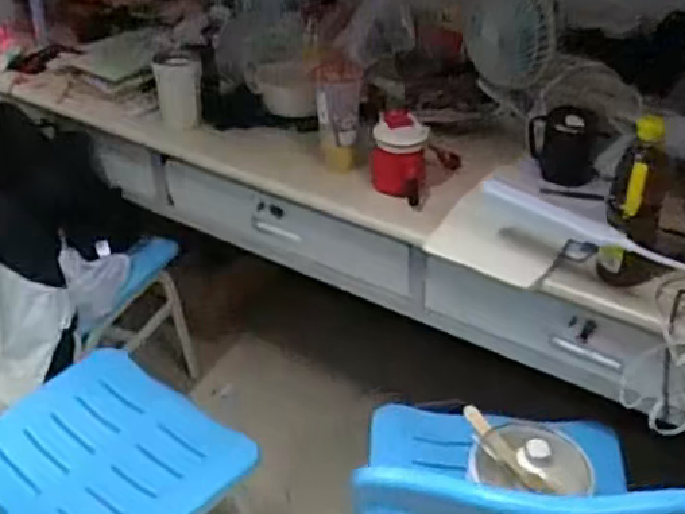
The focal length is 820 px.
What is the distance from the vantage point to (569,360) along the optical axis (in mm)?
1260

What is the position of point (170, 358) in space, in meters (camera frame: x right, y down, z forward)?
(-0.416, 0.244, 2.007)

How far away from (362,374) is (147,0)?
99.6 cm

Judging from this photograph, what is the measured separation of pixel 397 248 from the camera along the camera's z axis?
140.9cm

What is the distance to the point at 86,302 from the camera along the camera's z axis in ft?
5.176

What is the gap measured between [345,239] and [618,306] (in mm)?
505

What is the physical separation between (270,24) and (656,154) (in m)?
0.907

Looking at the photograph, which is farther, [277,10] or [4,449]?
[277,10]

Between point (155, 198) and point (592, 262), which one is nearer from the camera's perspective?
point (592, 262)

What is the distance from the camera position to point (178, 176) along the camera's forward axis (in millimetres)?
1601

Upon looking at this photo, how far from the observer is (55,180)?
5.409ft

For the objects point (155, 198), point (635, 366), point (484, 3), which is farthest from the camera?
point (155, 198)

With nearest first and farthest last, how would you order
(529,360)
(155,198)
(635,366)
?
(635,366) < (529,360) < (155,198)

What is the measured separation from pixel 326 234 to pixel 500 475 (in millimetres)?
539

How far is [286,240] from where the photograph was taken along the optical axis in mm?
1544

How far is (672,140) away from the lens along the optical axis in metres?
1.315

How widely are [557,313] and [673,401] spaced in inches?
8.07

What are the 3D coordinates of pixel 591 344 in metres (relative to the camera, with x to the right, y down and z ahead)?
(0.377, 0.133, 1.233)

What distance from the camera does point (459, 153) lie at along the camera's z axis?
147.1cm

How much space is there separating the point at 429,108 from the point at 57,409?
87.2 cm

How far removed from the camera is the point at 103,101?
1612 mm

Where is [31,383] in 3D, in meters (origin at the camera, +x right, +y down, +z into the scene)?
(-0.555, 0.226, 1.493)

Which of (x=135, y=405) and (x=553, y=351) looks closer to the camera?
(x=553, y=351)
